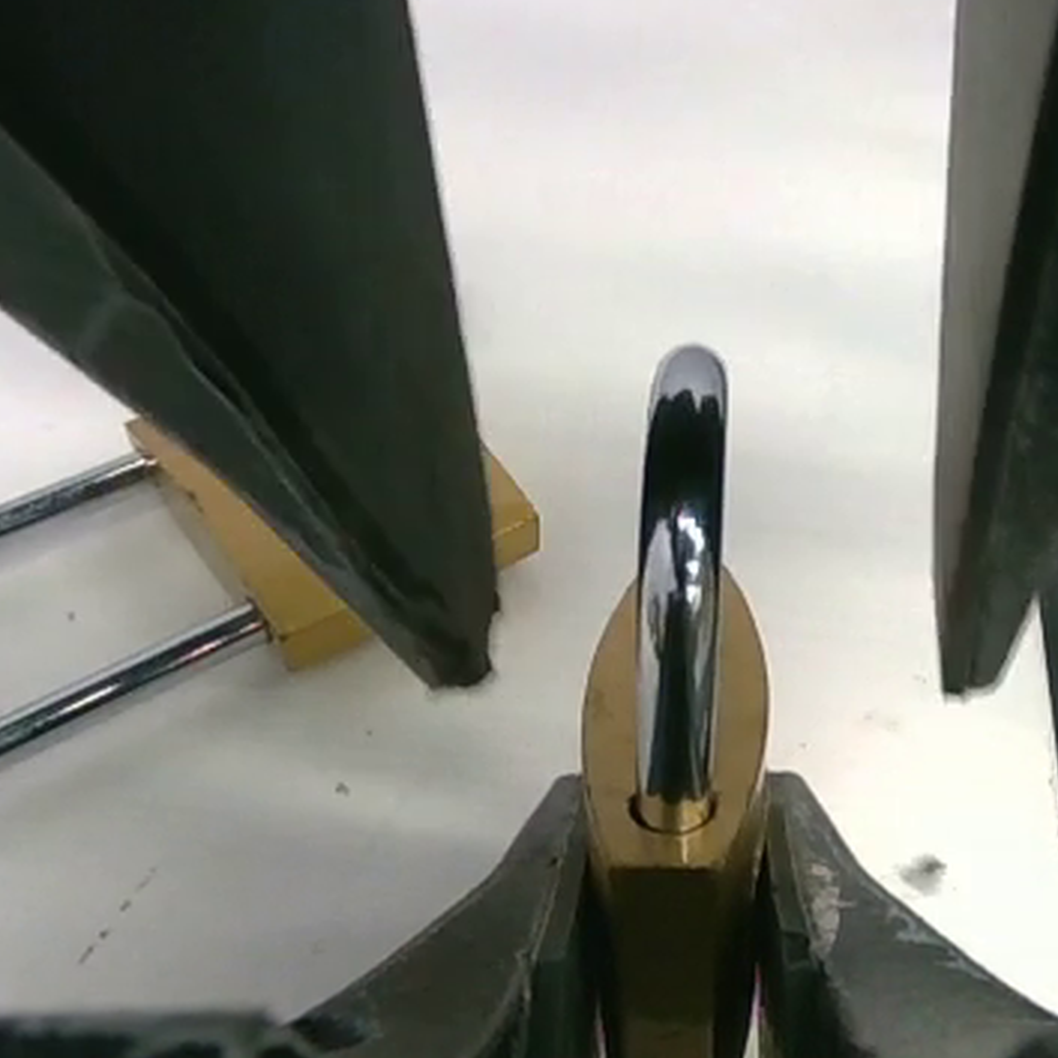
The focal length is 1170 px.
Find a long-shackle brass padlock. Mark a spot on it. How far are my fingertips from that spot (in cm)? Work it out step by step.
Where the fingertips would meet: at (683, 796), depth ~ 14.9 cm
Long-shackle brass padlock: at (678, 684), depth ~ 9.2 cm
Ahead = object depth - fingertip depth = 9.2 - 14.9 = -5.7 cm
Right of the fingertips ~ 0.1 cm
Down from the fingertips ~ -1.6 cm
Total distance = sqrt(ahead**2 + right**2 + down**2) = sqrt((-5.7)**2 + 0.1**2 + (-1.6)**2) = 5.9 cm
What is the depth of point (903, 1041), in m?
0.07
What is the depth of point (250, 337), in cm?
7.1
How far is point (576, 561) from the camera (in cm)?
19.8
